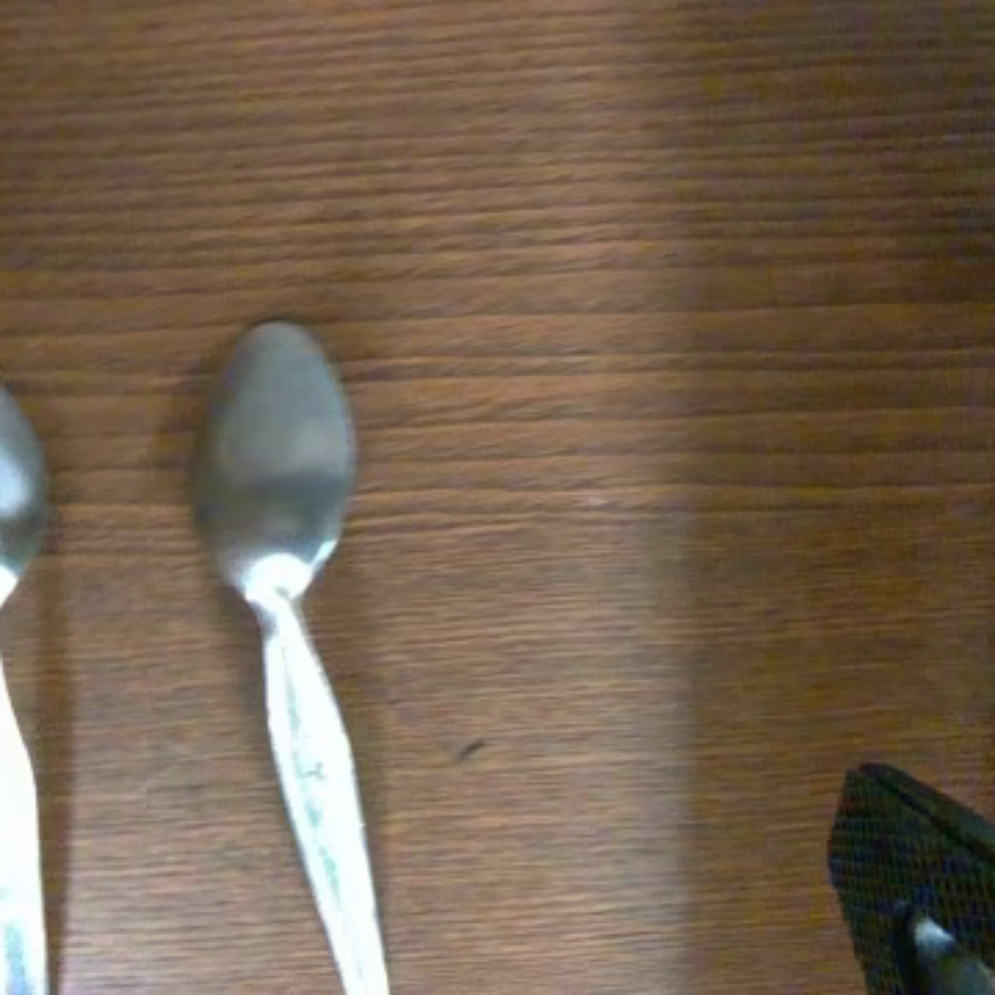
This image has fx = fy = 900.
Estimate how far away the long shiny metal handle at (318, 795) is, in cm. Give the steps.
Physical size ~ 1.3 cm
Endpoints: (286, 803), (356, 786)
Apparent size = sqrt((356 - 286)**2 + (803 - 786)**2) = 72 px
Distance from the camera = focal length * physical size / apparent size = 900 * 1.3 / 72 = 16.2 cm
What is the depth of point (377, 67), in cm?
14.8
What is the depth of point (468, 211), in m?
0.15
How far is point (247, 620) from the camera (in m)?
0.16
